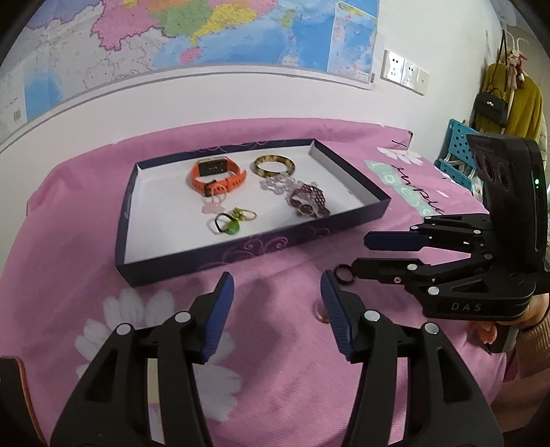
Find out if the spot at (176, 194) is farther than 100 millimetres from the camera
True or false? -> true
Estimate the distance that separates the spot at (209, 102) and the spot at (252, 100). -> approx. 83 millimetres
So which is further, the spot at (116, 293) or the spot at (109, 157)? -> the spot at (109, 157)
